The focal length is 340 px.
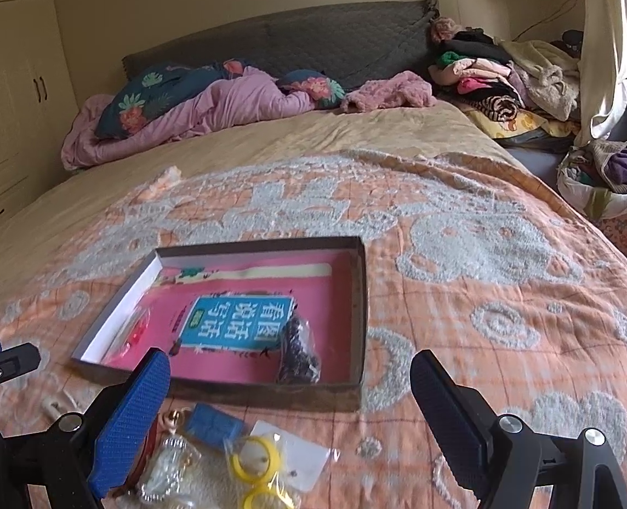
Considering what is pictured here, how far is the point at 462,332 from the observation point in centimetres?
30.8

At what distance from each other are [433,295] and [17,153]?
281.0 centimetres

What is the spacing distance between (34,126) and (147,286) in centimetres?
262.0

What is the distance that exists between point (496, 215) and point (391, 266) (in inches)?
9.36

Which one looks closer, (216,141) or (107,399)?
(107,399)

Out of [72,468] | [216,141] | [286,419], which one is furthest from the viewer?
[216,141]

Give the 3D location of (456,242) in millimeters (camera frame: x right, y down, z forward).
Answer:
(205, -17, 452)

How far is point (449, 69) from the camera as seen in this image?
1396mm

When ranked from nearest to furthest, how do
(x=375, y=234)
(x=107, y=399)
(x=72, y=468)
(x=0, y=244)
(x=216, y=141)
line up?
(x=72, y=468) → (x=107, y=399) → (x=375, y=234) → (x=0, y=244) → (x=216, y=141)

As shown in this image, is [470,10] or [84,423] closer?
[84,423]

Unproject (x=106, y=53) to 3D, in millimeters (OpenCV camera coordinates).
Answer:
(-1662, -1684, 2020)

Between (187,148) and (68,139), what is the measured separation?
0.839 metres

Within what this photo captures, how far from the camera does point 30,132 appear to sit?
71.17 inches

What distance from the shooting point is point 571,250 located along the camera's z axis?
38.7 centimetres

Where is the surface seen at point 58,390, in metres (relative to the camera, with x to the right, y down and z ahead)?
(-0.297, 0.160, 0.287)

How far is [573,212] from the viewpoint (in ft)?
1.496

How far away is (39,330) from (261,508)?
44.6 centimetres

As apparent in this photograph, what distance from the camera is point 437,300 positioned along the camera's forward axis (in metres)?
0.354

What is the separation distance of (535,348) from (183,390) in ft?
1.124

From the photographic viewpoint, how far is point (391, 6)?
164.3 cm

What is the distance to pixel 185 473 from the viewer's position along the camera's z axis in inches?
8.77

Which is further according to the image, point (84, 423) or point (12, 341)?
point (12, 341)

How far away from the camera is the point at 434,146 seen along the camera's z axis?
0.850m
